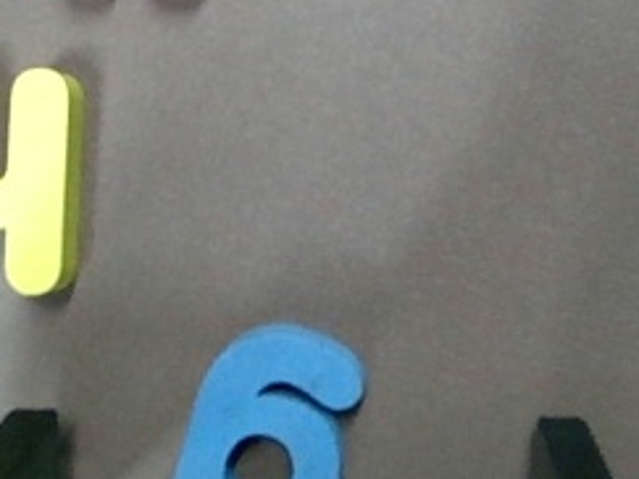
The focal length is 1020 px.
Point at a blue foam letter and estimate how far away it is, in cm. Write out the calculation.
Location: (280, 388)
Endpoints: (190, 419), (339, 459)
Size in the image = sqrt((339 - 190)**2 + (459 - 419)**2) = 154 px
Physical size ~ 2.3 cm
Distance = focal length * physical size / size in the image = 1020 * 2.3 / 154 = 15.2 cm
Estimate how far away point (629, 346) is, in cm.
15.3
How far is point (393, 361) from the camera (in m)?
0.155
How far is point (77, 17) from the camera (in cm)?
15.9
